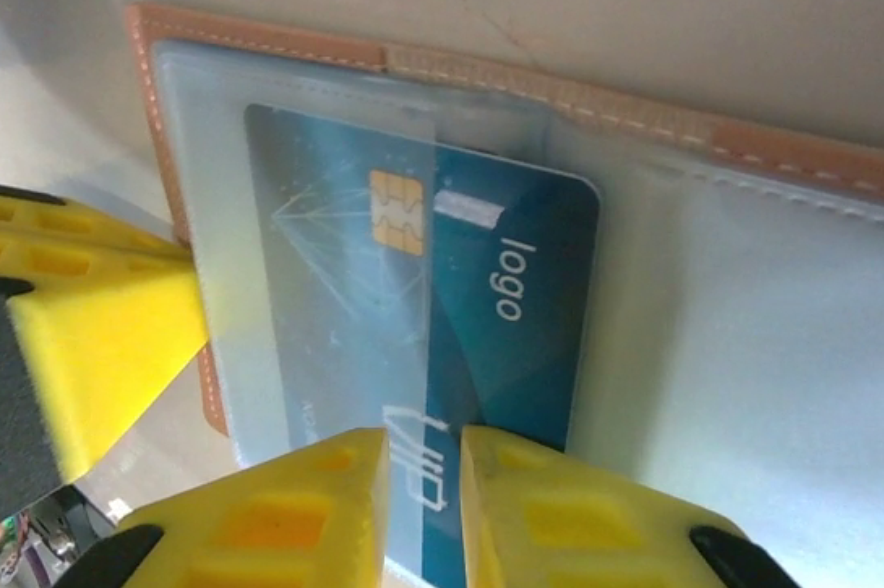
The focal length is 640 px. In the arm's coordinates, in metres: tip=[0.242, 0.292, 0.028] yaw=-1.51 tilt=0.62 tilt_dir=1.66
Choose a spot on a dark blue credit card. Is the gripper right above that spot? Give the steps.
Dark blue credit card: pixel (526, 329)
Going straight down, the gripper lands at: (443, 441)
Offset right in the picture ≈ 0.011 m
Offset up in the picture ≈ 0.024 m
Picture right, in the arm's axes = (cos(yaw), sin(yaw)) = (cos(-1.51), sin(-1.51)) = (0.061, -0.998)
Picture up, in the arm's axes = (-sin(yaw), cos(yaw)) = (0.998, 0.061)
Move = offset right × picture right + offset up × picture up = 0.011 × (0.061, -0.998) + 0.024 × (0.998, 0.061) = (0.025, -0.010) m
Goal = tip + move = (0.242, 0.292) + (0.025, -0.010) = (0.267, 0.282) m
Distance to move = √(0.025² + (-0.010)²) = 0.027 m
Lined up (within 0.02 m)? 0.027 ≥ 0.02, so no
